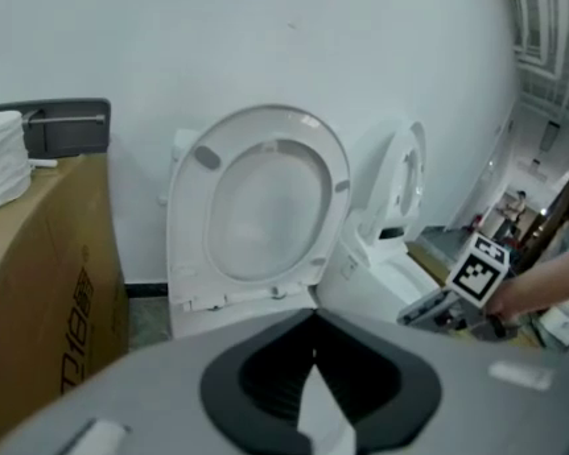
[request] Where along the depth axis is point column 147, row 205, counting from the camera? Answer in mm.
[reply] It's about 552 mm away.
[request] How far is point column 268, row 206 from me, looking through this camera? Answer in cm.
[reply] Point column 268, row 206 sits about 37 cm away.
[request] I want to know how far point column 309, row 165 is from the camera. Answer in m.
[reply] Depth: 0.36 m.
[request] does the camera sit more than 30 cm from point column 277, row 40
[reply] yes
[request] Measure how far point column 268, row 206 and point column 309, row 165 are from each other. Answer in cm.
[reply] The distance is about 11 cm.
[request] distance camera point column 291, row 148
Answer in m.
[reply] Around 0.32 m.
